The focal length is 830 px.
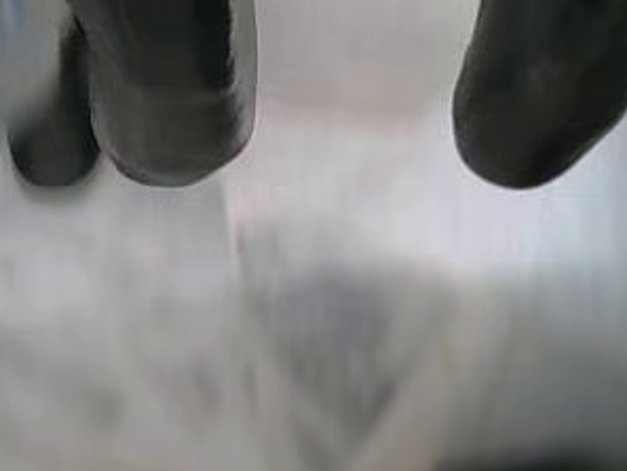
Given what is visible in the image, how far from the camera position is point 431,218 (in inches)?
25.86

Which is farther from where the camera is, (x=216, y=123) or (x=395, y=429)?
(x=395, y=429)

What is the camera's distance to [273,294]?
65.1 cm

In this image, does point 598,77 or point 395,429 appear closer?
point 598,77

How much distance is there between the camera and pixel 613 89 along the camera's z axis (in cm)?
7.6

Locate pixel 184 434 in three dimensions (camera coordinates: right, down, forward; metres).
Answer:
(-0.100, 0.153, 0.662)

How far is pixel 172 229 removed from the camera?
633mm

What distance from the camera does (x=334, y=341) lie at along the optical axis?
664 millimetres

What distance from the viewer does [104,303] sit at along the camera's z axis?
0.637 m

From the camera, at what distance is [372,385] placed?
2.212 ft

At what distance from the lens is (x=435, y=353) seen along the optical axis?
0.677 meters

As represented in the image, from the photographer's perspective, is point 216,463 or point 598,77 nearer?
point 598,77

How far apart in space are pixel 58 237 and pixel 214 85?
57.6cm

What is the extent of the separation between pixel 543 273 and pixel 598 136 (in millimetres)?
609

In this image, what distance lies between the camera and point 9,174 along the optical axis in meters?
0.612

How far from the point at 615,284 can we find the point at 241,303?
30.2 centimetres

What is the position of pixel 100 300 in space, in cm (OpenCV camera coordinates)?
(-16.2, 4.9, 63.6)

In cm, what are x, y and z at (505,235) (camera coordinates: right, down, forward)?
(15.1, -0.1, 66.7)

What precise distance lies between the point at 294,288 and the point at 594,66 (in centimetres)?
58.4

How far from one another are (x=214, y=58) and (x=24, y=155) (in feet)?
1.814

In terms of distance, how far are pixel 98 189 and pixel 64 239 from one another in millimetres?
46
